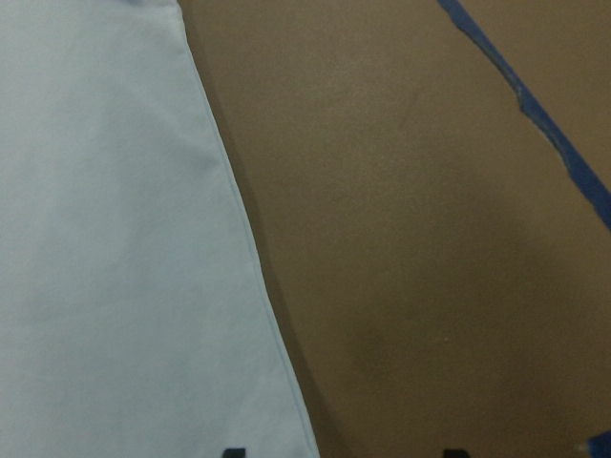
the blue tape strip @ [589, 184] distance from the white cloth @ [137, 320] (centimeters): 21.9
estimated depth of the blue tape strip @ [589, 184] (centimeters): 19.7
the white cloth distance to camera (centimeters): 21.6
